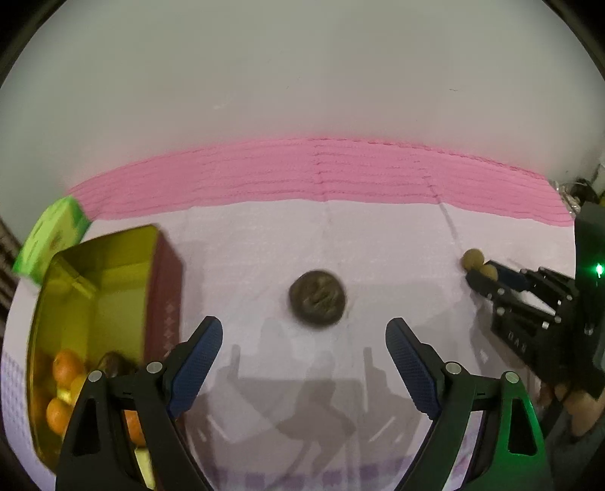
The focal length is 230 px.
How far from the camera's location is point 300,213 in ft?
0.779

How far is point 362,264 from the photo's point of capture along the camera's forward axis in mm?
199

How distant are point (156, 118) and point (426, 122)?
1.479 ft

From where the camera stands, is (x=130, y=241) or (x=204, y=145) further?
(x=204, y=145)

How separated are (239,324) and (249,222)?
0.107m

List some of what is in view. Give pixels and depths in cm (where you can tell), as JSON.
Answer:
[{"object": "green box", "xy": [48, 238]}, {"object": "dark wrinkled fruit", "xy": [318, 296], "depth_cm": 16.0}]

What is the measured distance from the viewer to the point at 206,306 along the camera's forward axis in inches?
6.86

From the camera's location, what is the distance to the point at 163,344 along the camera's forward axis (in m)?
0.122

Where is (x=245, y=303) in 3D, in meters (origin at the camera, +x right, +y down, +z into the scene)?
(-0.046, 0.038, 0.177)

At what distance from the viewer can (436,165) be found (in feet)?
0.990

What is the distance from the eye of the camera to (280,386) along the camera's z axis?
0.453ft

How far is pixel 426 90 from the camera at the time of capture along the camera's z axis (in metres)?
0.267

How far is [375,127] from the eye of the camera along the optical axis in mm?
325

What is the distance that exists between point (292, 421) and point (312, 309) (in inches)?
3.14

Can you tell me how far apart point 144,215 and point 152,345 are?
0.678 ft

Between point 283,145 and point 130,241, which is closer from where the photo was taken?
point 130,241

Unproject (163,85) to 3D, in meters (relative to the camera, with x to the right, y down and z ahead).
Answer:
(-0.210, -0.255, 0.231)

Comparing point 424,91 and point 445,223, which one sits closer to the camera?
point 445,223
